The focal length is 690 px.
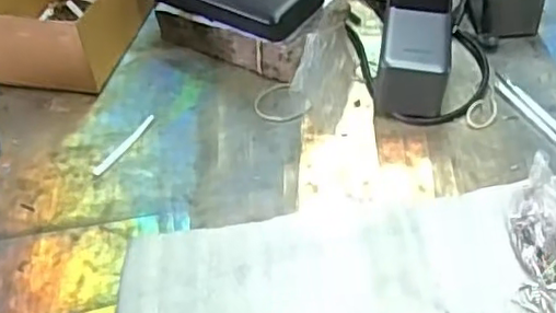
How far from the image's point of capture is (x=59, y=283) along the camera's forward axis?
45.7 centimetres

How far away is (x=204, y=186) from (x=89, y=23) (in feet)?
0.563

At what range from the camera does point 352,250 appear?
1.444 ft

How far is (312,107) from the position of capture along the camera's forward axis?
0.535 metres

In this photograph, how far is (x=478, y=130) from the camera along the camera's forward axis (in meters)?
0.531

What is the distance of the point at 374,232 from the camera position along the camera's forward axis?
1.474ft

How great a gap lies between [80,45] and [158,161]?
4.63 inches

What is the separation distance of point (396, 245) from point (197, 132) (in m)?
0.192

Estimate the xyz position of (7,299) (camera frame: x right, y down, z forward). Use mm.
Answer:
(-176, 93, 453)

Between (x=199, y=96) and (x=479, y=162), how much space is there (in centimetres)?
23.4

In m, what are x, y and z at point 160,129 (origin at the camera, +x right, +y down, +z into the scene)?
(-0.094, -0.022, 0.551)

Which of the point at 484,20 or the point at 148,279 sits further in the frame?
the point at 484,20

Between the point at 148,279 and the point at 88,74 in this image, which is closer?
the point at 148,279

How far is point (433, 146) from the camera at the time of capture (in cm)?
52.0

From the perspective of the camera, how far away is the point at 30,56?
1.849 ft

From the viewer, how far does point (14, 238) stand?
0.488 meters

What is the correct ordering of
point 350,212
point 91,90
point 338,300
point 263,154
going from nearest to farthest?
point 338,300
point 350,212
point 263,154
point 91,90

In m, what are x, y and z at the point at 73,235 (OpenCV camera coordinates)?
(-0.143, 0.055, 0.484)

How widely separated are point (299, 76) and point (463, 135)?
13.5cm

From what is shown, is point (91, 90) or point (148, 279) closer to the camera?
point (148, 279)

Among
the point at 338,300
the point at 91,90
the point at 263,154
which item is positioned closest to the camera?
the point at 338,300

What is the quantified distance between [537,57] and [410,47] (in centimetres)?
14.6

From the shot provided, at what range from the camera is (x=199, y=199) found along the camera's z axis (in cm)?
49.7
